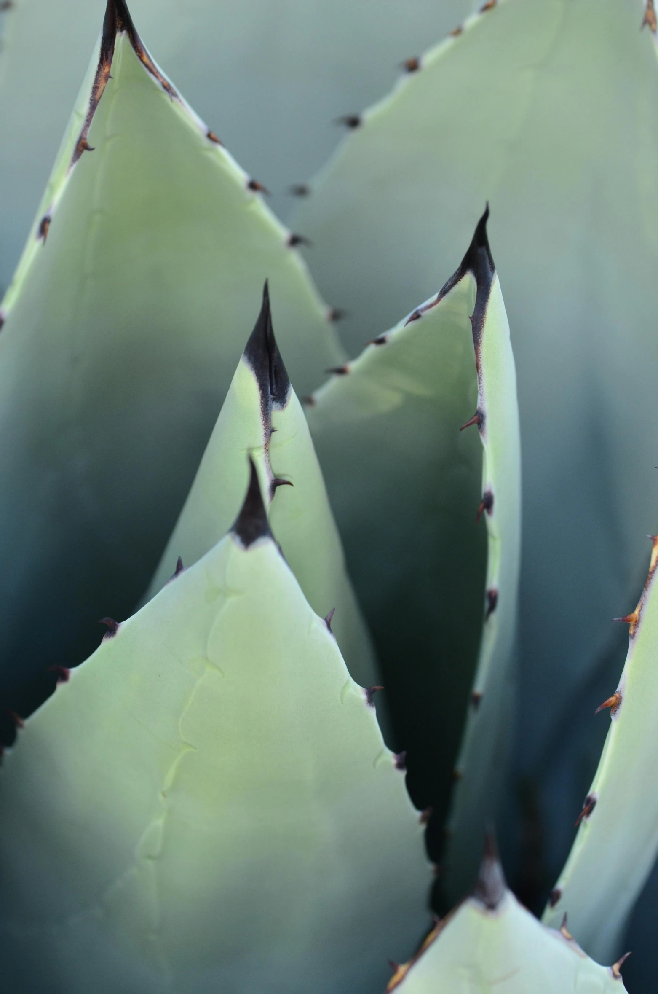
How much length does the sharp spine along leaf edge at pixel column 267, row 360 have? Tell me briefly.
Approximately 2.6 cm.
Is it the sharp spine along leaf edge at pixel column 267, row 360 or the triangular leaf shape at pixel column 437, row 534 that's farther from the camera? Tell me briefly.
That would be the triangular leaf shape.
